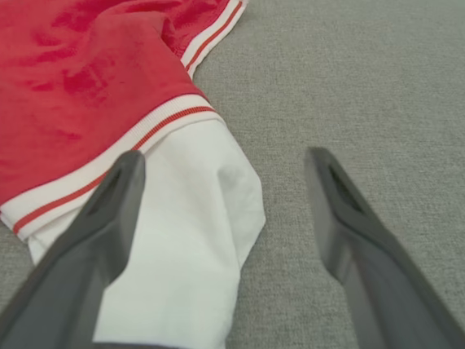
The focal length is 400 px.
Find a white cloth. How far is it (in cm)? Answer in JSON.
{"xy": [168, 302], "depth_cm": 14.3}
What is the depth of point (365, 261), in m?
0.07
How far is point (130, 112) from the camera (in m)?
0.20
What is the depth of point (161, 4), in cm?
32.2
